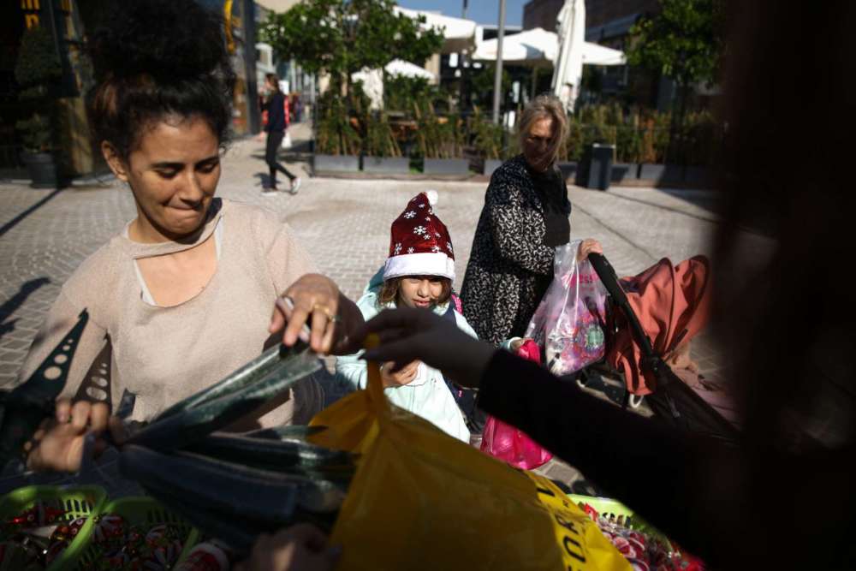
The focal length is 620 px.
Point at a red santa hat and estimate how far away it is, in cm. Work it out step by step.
Location: (419, 241)
Edges: (418, 275), (424, 192)
Span in the image = √((424 − 418)² + (275 − 192)²) = 83 px
True span ≈ 26.3 cm
Distance from the camera = focal length × true span / span in the image = 620 × 26.3 / 83 = 196.5 cm
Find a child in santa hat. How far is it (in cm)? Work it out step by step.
Location: (414, 289)
Edges: (414, 197), (418, 414)
Span in the image = √((418 − 414)² + (414 − 197)²) = 217 px
True span ≈ 68.4 cm
Distance from the camera = focal length × true span / span in the image = 620 × 68.4 / 217 = 195.4 cm
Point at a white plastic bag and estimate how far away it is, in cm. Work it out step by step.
Location: (570, 315)
Edges: (567, 373), (577, 240)
Span in the image = √((577 − 567)² + (373 − 240)²) = 133 px
True span ≈ 50.1 cm
Distance from the camera = focal length × true span / span in the image = 620 × 50.1 / 133 = 233.5 cm
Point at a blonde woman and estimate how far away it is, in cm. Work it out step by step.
Location: (519, 228)
Edges: (490, 342), (553, 97)
Span in the image = √((553 − 490)² + (342 − 97)²) = 253 px
True span ≈ 98.4 cm
Distance from the camera = focal length × true span / span in the image = 620 × 98.4 / 253 = 241.1 cm
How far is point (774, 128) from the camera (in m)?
0.698
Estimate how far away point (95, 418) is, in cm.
111.0
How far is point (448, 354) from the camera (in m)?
1.059
